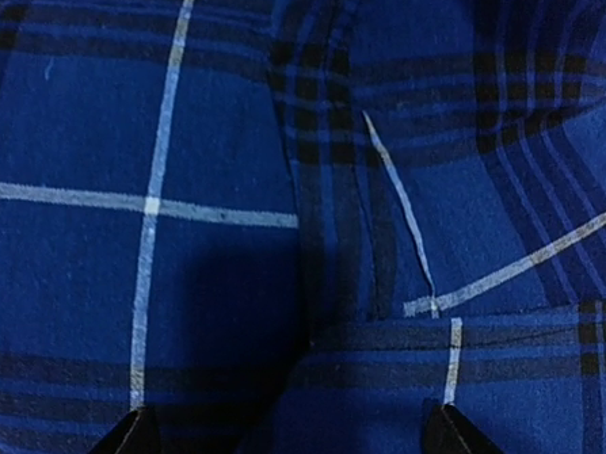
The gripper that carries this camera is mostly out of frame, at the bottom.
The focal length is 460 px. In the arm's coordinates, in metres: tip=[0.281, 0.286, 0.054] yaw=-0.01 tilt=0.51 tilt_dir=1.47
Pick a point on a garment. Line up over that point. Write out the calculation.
Garment: pixel (270, 159)
Where the gripper would land: (288, 418)
Offset right in the image: about -0.003 m
Offset up in the image: about 0.065 m
Image right, in the arm's axes = (cos(yaw), sin(yaw)) = (cos(-0.01), sin(-0.01)) = (1.000, -0.010)
Image up, in the arm's axes = (-sin(yaw), cos(yaw)) = (0.010, 1.000)
Move = offset right * image right + offset up * image up = -0.003 * (1.000, -0.010) + 0.065 * (0.010, 1.000) = (-0.002, 0.065) m
Target = tip + move = (0.281, 0.286) + (-0.002, 0.065) = (0.279, 0.351) m
Distance to move = sqrt((-0.002)^2 + 0.065^2) = 0.065 m
Already lined up (within 0.02 m)? 0.065 >= 0.02, so no
